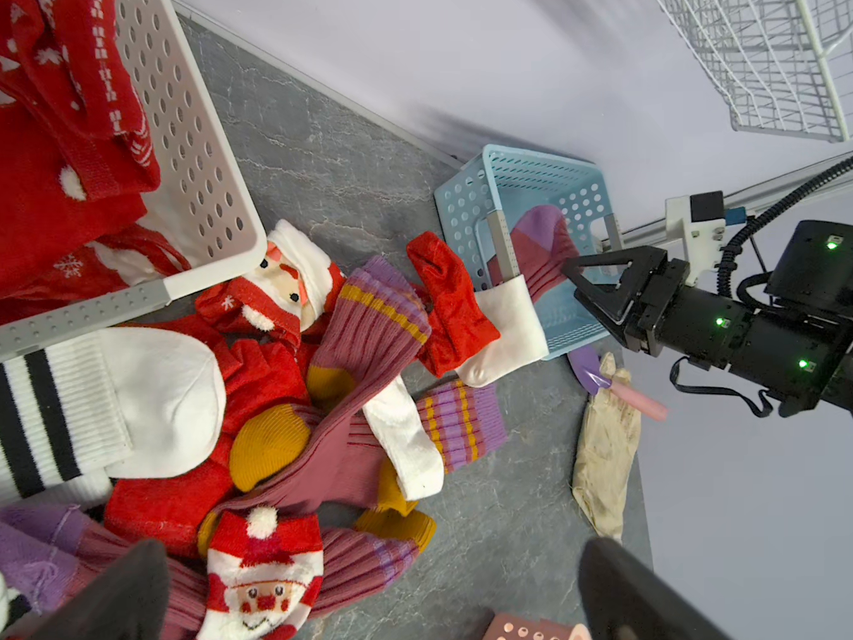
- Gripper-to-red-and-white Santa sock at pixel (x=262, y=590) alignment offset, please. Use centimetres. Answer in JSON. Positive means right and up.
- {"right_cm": -6.1, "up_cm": -15.8}
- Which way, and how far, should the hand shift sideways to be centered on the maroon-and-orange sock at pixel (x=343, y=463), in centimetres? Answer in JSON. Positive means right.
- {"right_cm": -1.6}
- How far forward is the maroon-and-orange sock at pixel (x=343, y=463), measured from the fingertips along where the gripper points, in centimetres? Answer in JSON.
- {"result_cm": 19.2}
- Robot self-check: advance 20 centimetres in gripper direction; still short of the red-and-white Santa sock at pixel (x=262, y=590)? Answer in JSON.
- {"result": false}
